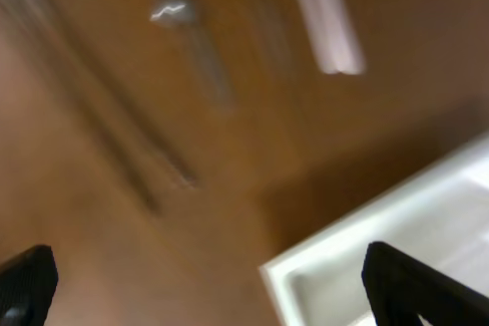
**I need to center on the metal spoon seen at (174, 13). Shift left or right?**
left

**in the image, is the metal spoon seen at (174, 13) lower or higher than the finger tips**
higher

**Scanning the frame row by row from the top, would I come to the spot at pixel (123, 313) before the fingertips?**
no

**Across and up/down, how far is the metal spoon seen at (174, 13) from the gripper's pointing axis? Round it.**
left by 3 cm, up by 5 cm

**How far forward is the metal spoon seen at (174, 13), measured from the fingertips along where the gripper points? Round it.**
about 24 cm

